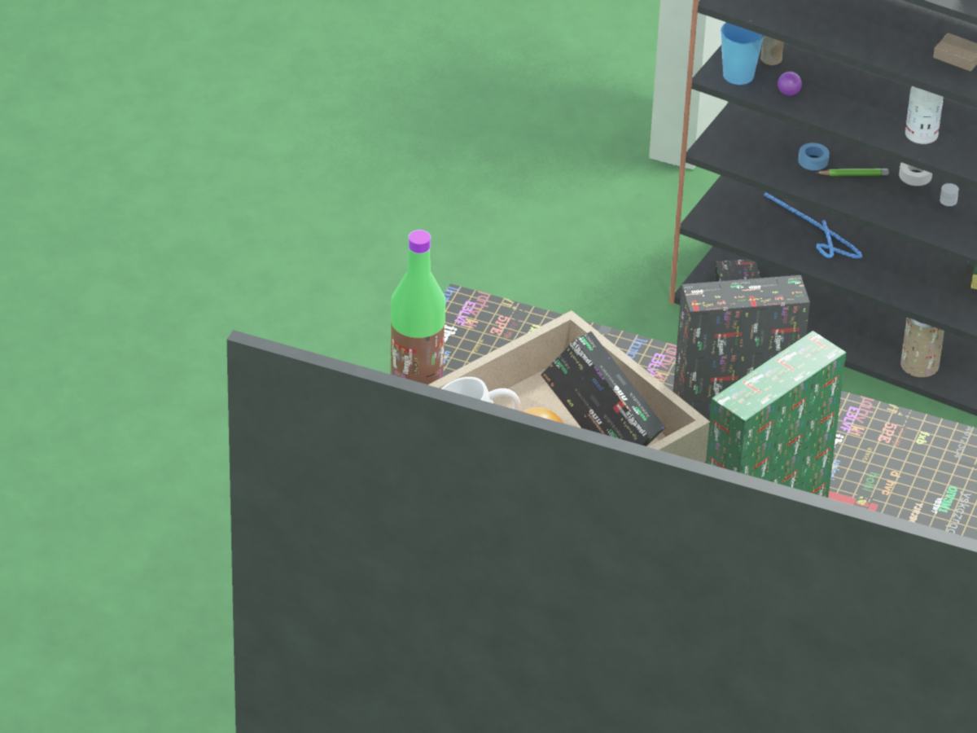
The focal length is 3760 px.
- Where along the depth axis is the bottle near <418, 318>, counting from the camera? Round it.
- The camera depth at the bottle near <418, 318> is 5.2 m.
- What's farther from the viewpoint: pixel <385, 361> or the box near <733, 332>?
- Given pixel <385, 361> and the box near <733, 332>, the farther one from the lens is pixel <385, 361>.
- camera to pixel <536, 381> distance pls
Round it.
- Pixel <536, 381> appears at a camera distance of 5.4 m.
- What's the as-the-crow-flies distance from pixel <691, 348> to pixel <385, 361>? Round it.
- A string stretched from pixel <691, 348> to pixel <385, 361> would measure 1.3 m.
- If I'm looking through this camera, how far away is pixel <609, 359>? Round it.
- The distance from the camera to pixel <609, 359> is 5.2 m.
